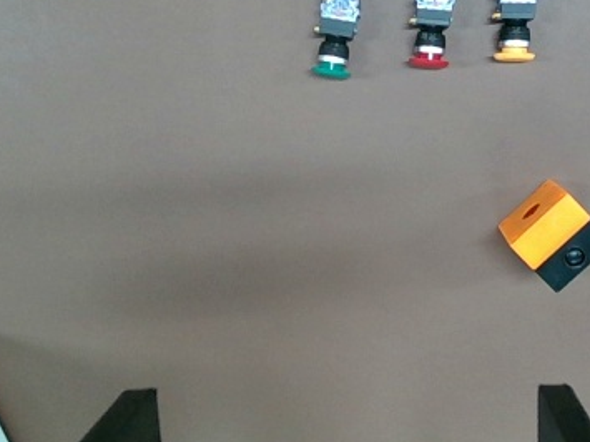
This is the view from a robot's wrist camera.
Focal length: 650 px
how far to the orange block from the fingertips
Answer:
~447 mm
